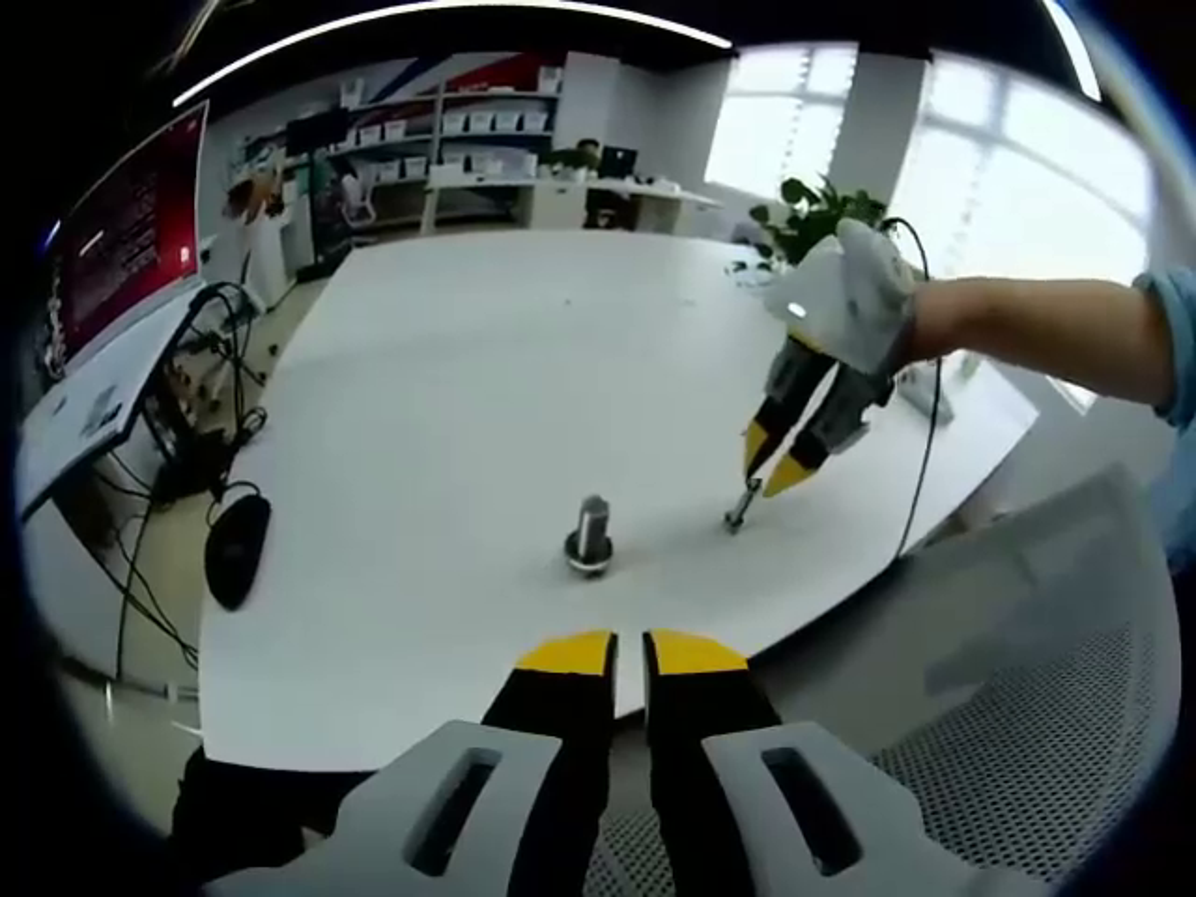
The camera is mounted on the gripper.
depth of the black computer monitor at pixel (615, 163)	316.9 centimeters.
